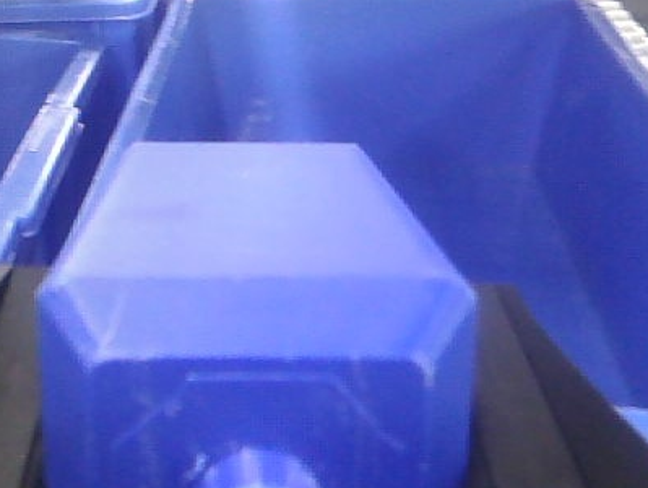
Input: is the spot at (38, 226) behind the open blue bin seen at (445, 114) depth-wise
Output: No.
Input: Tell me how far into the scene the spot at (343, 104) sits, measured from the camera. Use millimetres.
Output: 719 millimetres.
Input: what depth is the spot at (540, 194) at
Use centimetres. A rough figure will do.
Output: 72 centimetres.
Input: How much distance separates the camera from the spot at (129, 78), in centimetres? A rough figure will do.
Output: 59 centimetres.
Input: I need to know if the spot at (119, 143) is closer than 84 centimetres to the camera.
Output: Yes.
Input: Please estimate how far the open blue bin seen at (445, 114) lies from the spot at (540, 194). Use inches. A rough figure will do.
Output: 4 inches.
